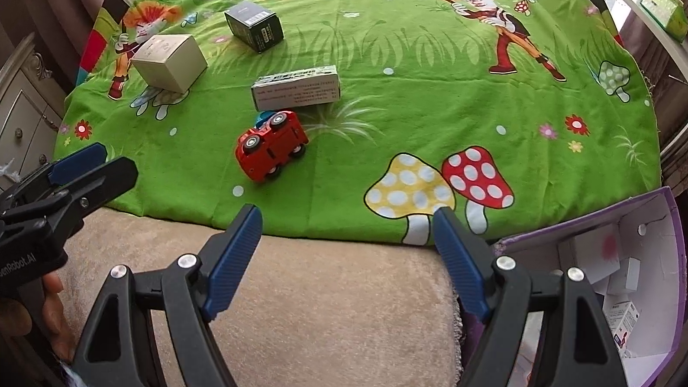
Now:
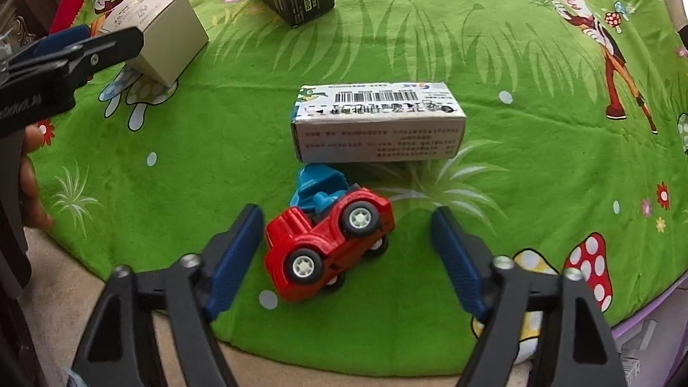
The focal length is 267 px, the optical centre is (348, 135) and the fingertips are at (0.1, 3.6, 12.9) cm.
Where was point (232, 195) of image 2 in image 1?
[220, 140]
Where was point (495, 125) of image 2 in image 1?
[378, 87]
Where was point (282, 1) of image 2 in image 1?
[250, 37]
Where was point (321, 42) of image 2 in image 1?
[275, 59]
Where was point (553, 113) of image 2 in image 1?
[429, 76]
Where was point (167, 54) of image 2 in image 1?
[183, 72]
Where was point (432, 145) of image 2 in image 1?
[323, 92]
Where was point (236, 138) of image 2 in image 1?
[224, 112]
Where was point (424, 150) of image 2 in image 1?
[319, 96]
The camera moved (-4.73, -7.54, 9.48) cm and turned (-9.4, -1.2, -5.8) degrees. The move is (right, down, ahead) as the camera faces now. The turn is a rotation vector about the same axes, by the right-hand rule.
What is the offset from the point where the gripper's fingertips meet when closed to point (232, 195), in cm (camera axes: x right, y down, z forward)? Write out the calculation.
In image 1: (220, 140)
Lens distortion: small
Without the rotation = (220, 140) rotated by (9.4, 1.2, 5.8) degrees = (227, 83)
Shift in y = 83 - 195 = -112 px
Pixels from centre = 83 - 135 = -52 px
Depth = (focal length * move down - pixels from centre * move ahead) / shift = (267 * (-7.54) - (-52) * 9.48) / (-112) = (-2013.18 - (-492.96)) / (-112) = -1520.22 / (-112) = 13.6 cm
Right of the camera ≈ -6.4 cm
Down from the camera ≈ 3.3 cm
From the fingertips = (right, down, depth) - fingertips = (-6.4, 3.3, 13.6) - (0.1, 3.6, 12.9) = (-6.5, -0.3, 0.7) cm
Between the fingers? no
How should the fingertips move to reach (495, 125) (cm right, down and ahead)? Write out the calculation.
In image 1: (378, 87)
Lens distortion: too large to triangulate
Estimated depth ≈ 14.1 cm
Right of the camera ≈ 8.7 cm
Down from the camera ≈ -0.6 cm
From the fingertips = (right, down, depth) - fingertips = (8.7, -0.6, 14.1) - (0.1, 3.6, 12.9) = (8.6, -4.2, 1.2) cm
Between the fingers? no
